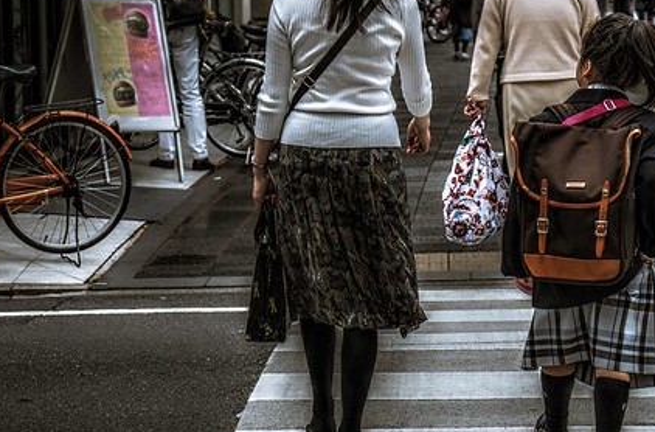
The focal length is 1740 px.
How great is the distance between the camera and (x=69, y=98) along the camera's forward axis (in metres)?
13.6

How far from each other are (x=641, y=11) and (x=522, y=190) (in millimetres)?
40125

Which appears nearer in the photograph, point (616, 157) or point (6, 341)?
point (616, 157)

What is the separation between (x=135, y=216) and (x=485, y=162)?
5.06 meters

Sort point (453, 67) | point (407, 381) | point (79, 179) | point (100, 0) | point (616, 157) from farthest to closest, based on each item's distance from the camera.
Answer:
1. point (453, 67)
2. point (100, 0)
3. point (79, 179)
4. point (407, 381)
5. point (616, 157)

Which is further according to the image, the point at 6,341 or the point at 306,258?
the point at 6,341

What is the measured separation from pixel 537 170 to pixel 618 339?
1.93 ft

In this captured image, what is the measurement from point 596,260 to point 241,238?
6022 mm

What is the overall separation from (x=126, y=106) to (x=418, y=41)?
8.00 m

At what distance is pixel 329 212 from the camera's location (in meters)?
5.69

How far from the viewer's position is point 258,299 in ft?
19.1

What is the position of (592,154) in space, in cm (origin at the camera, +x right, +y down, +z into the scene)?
(80, -18, 521)

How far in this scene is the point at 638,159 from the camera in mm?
5187

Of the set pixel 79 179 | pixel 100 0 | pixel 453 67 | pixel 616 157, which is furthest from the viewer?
pixel 453 67

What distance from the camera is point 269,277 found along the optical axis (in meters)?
5.81

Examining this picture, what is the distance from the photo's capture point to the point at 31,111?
10.7m

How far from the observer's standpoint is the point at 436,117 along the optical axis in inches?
761

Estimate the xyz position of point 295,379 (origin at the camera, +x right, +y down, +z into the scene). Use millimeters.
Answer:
(-130, 671, 7142)

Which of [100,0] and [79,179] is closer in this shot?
[79,179]

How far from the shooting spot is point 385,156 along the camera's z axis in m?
5.71

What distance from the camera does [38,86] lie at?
1549 cm

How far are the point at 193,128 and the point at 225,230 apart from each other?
3.04 meters

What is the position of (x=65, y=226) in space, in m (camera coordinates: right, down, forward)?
(-1.55, 0.06, 10.41)
